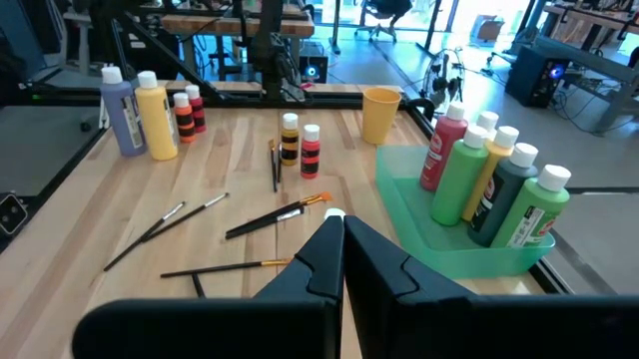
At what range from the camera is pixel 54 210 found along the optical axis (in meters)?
0.49

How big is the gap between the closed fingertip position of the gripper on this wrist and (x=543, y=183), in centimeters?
37.1

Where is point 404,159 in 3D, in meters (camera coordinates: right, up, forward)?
(0.165, 0.033, 0.599)

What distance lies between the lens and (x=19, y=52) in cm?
276.4

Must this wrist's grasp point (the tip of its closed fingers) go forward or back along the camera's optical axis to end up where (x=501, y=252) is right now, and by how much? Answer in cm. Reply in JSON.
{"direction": "forward", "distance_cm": 29.2}

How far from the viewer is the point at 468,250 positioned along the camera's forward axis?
39.3 cm

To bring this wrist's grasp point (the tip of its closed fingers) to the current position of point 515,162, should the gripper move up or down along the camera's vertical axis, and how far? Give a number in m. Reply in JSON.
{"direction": "up", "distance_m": 0.038}

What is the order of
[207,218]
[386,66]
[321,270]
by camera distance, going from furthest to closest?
[386,66] → [207,218] → [321,270]

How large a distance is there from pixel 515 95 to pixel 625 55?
2.940ft

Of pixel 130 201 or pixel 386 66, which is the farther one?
pixel 386 66

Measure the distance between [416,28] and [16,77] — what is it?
190.18 inches

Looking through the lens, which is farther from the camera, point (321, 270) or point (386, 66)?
point (386, 66)

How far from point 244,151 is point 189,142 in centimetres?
12.1

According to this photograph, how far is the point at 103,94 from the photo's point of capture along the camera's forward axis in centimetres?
55.9

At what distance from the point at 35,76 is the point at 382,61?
350.1 cm

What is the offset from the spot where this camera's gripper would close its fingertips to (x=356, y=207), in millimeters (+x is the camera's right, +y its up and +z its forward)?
(57, -34, 431)

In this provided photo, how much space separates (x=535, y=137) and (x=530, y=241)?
265.8cm

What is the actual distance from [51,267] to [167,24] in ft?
4.93

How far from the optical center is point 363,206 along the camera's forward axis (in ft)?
1.78

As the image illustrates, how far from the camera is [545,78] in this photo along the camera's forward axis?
9.512 ft

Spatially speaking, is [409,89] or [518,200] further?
[409,89]

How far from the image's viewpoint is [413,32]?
462.3 cm

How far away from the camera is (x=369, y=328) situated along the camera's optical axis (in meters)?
0.08

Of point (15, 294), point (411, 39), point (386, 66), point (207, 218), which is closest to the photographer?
point (15, 294)

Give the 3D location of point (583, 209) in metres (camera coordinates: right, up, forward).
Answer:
(1.593, -0.199, 1.897)

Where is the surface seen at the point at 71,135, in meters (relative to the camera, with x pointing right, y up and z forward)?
(-1.706, 0.290, 2.223)

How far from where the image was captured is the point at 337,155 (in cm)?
67.2
